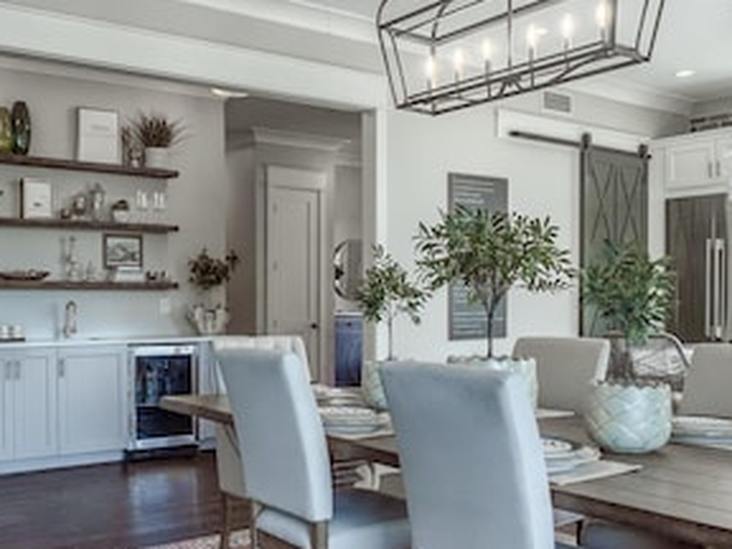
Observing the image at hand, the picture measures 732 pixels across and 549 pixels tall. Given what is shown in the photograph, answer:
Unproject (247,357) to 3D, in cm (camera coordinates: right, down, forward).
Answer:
(-35, 25, 245)

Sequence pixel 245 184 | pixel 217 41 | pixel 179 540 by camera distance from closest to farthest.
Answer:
1. pixel 179 540
2. pixel 217 41
3. pixel 245 184

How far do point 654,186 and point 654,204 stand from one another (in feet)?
0.50

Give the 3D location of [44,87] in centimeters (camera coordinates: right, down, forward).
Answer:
(-232, -134, 591)

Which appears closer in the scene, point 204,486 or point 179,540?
point 179,540

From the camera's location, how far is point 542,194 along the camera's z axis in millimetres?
6743

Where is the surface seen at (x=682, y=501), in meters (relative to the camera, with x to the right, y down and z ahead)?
(0.66, 0.48, 1.82)

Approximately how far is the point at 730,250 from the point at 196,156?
437 cm

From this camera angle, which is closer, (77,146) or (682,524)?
(682,524)

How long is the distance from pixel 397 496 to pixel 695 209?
5.43 meters

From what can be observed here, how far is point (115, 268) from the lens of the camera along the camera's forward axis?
6.14 meters

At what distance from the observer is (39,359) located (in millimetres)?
5275

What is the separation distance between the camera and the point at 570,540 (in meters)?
3.91

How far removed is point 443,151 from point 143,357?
254 centimetres

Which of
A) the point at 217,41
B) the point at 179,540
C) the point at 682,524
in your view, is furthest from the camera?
the point at 217,41

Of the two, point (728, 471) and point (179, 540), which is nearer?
point (728, 471)

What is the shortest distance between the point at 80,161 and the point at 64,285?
89 cm

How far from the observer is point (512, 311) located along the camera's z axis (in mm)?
6607

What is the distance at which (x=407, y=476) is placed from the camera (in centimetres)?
204

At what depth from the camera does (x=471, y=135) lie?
621 centimetres

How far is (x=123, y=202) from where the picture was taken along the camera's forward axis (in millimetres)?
6150

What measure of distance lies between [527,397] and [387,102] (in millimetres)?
4008

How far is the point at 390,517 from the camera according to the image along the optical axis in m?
2.54
